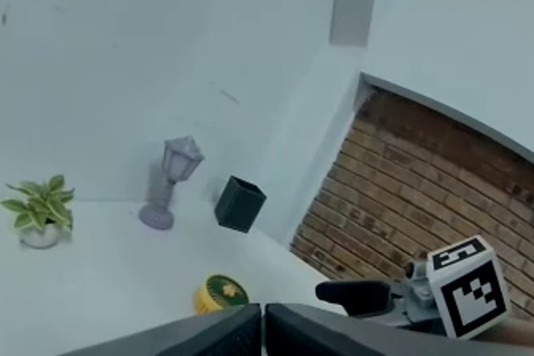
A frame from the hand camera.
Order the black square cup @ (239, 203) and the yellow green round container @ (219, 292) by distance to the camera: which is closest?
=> The closer one is the yellow green round container.
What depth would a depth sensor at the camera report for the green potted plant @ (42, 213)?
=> Somewhere near 226 mm.
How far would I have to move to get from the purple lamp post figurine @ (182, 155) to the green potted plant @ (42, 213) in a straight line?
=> That's roughly 243 mm.
